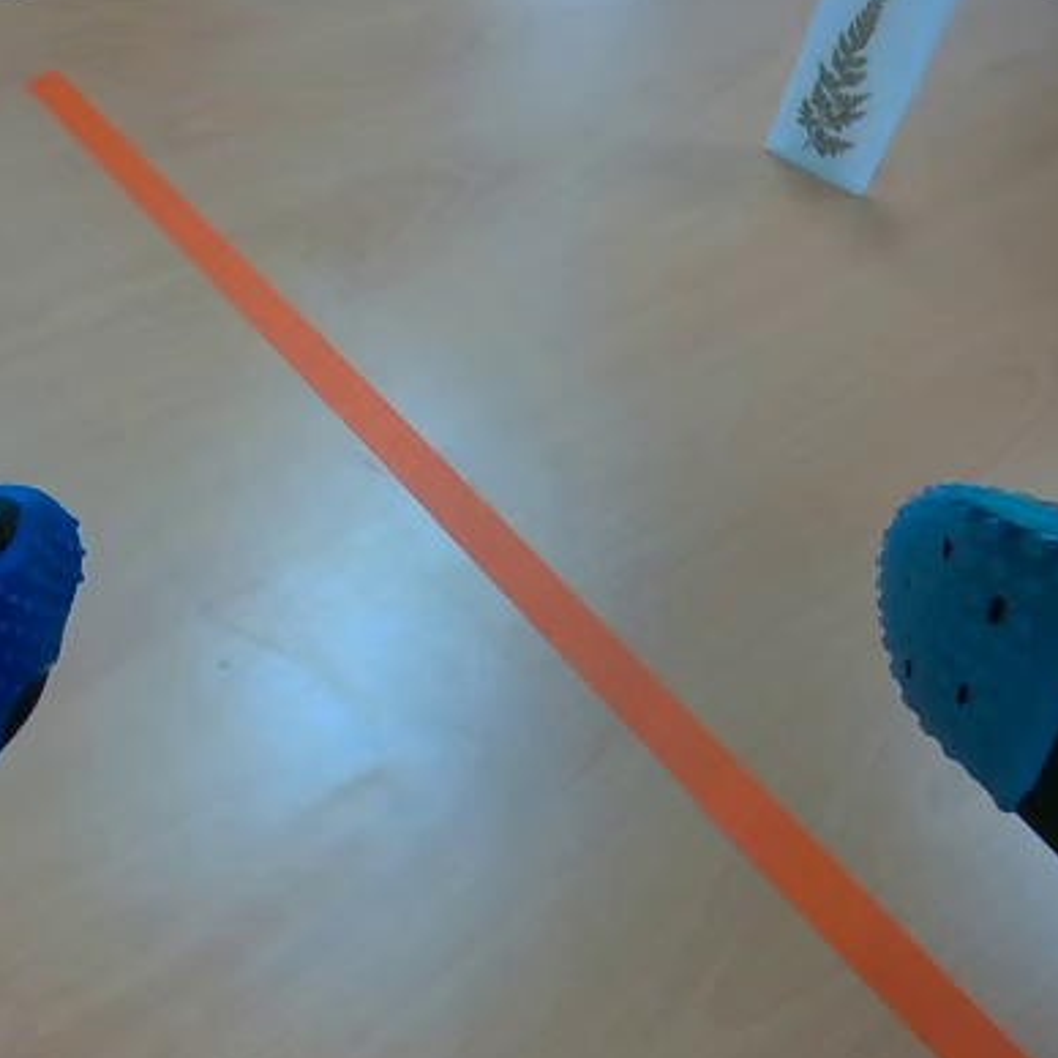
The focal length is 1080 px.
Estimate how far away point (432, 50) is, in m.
0.585
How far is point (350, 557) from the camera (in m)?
0.368
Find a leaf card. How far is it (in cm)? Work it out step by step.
Position in the image: (857, 55)
Edge pixels: (808, 26), (922, 77)
Apparent size = √((922 - 808)² + (77 - 26)²) = 125 px
True size ≈ 5.6 cm
Distance = focal length × true size / apparent size = 1080 × 5.6 / 125 = 48.4 cm
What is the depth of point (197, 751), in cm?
32.1
